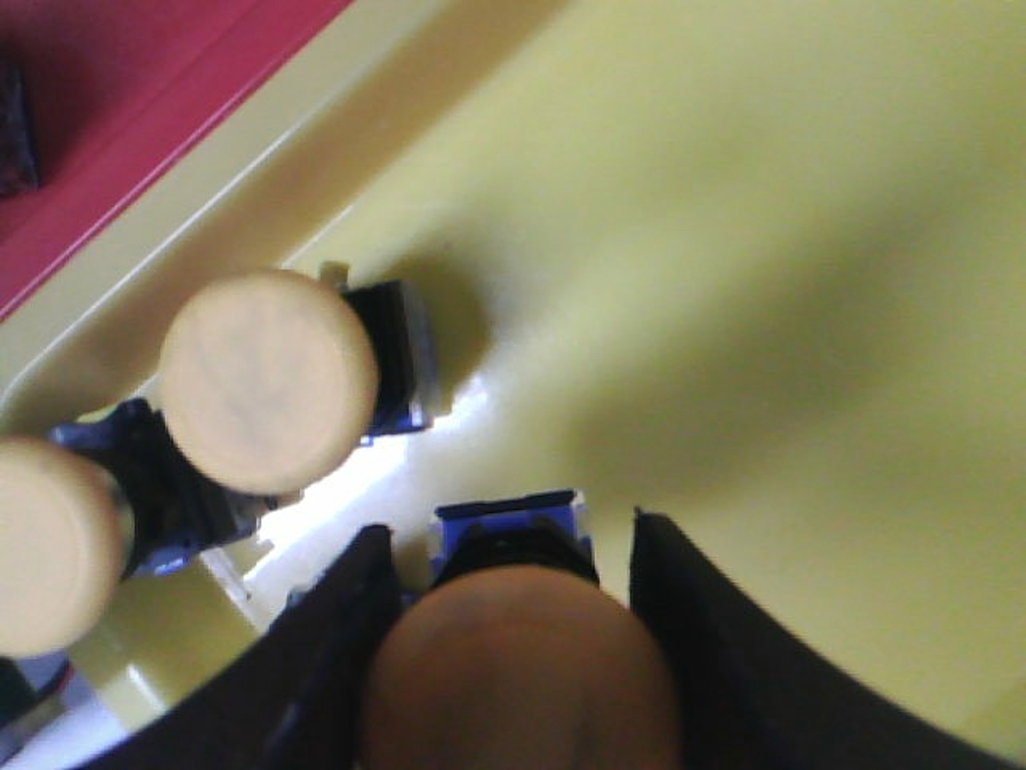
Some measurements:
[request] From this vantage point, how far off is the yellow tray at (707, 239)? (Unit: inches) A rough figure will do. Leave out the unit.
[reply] 8
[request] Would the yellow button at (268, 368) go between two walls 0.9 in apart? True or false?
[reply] False.
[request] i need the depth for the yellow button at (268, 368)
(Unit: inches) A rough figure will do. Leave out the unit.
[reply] 5
